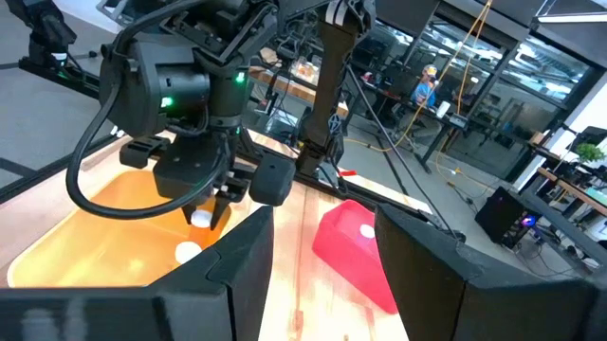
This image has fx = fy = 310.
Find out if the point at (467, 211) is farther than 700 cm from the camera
Nope
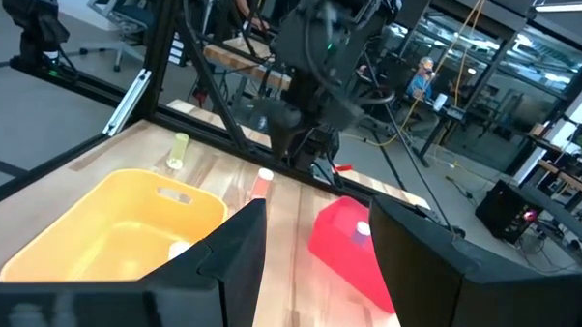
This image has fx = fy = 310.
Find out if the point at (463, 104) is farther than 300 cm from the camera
Yep
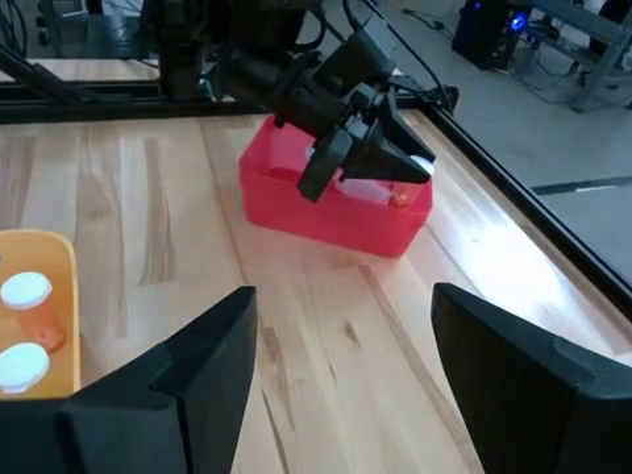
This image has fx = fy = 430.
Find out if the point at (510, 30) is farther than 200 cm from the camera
Yep
